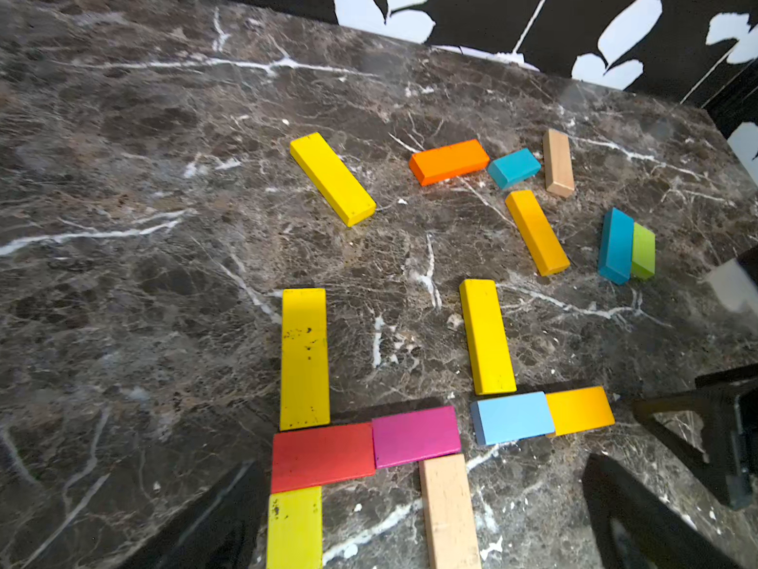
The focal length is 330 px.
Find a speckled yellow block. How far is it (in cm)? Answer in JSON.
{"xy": [297, 534], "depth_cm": 18.2}
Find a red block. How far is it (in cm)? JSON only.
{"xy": [319, 456], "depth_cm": 19.9}
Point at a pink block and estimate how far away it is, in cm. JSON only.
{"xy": [414, 436], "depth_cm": 22.0}
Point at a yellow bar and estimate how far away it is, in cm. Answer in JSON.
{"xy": [338, 186], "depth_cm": 29.1}
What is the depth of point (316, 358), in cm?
22.3
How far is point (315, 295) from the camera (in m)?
0.242
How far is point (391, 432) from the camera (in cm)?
21.7
